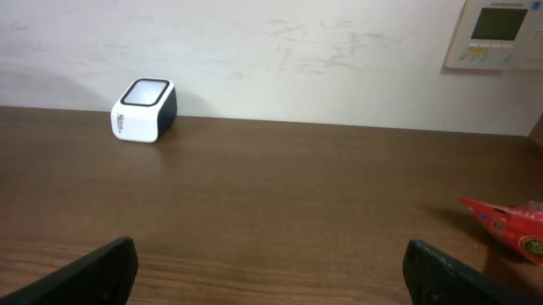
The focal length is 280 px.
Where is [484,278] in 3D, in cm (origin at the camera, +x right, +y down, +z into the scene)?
(5.3, 3.1, 6.7)

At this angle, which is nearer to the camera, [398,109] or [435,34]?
[435,34]

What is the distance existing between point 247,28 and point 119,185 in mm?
374

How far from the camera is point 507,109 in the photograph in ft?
1.975

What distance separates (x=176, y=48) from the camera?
0.574 m

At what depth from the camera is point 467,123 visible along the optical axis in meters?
0.622

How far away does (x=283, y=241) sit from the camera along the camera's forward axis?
0.320 m

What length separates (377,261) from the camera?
11.83 inches

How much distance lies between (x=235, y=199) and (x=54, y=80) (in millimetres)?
550

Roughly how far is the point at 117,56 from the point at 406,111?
2.120 feet

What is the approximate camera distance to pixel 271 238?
0.323 metres

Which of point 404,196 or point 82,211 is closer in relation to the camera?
point 82,211

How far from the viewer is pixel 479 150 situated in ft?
1.819

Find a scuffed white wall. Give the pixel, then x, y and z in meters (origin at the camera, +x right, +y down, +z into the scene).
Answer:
[296,51], at (0.056, -0.206, 0.564)

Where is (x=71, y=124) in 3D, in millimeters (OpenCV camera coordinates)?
(-413, -55, 570)

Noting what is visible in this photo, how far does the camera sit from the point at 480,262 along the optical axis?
1.006 feet

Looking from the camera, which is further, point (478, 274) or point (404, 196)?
point (404, 196)

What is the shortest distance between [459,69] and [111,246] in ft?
2.241
